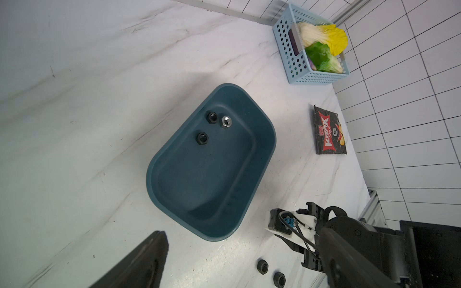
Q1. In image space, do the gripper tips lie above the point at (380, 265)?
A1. Yes.

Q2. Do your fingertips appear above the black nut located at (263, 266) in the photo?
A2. Yes.

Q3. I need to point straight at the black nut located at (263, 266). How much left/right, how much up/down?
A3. Needs 52 millimetres right and 279 millimetres down to point at the black nut located at (263, 266).

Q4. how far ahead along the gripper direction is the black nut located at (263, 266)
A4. 133 millimetres along the approach axis.

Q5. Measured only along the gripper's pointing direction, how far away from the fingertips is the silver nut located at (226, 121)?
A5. Still 280 millimetres.

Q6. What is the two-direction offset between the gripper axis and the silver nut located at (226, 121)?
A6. In the gripper frame, pointing the fingers straight at the silver nut located at (226, 121) calls for a shift of 25 millimetres left and 30 millimetres down.

